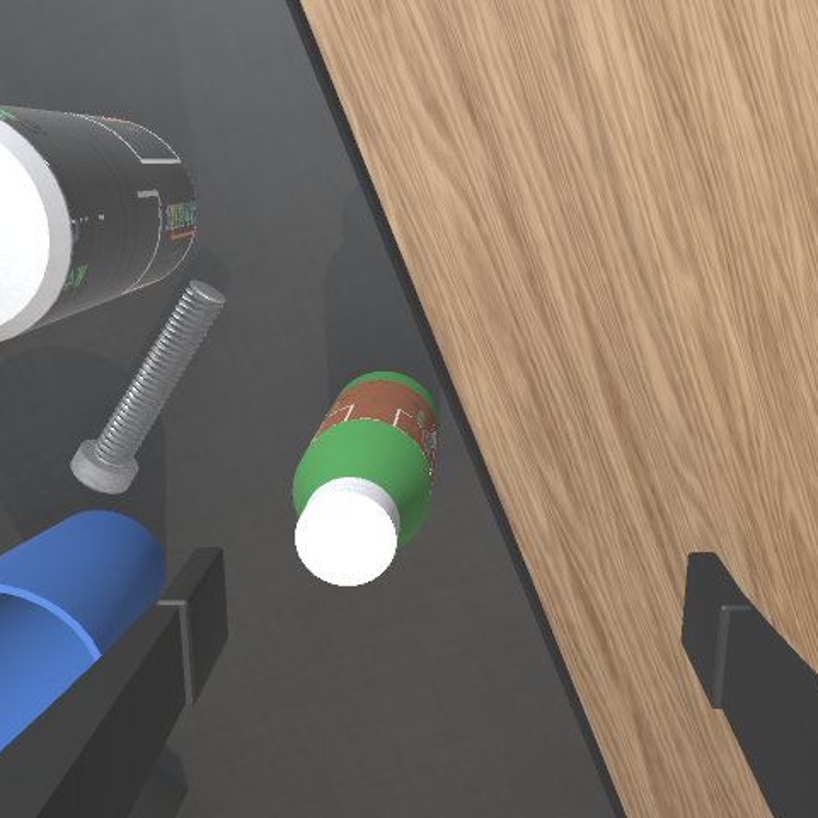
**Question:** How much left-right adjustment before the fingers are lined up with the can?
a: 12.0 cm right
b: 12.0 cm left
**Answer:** b: 12.0 cm left

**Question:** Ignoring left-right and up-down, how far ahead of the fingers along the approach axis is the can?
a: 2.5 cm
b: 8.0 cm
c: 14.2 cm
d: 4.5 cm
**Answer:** b: 8.0 cm

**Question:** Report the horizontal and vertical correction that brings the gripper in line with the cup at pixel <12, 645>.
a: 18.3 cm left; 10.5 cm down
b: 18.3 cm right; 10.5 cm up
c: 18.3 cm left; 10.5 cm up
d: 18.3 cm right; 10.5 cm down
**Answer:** a: 18.3 cm left; 10.5 cm down

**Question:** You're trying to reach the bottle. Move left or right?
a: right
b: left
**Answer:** b: left

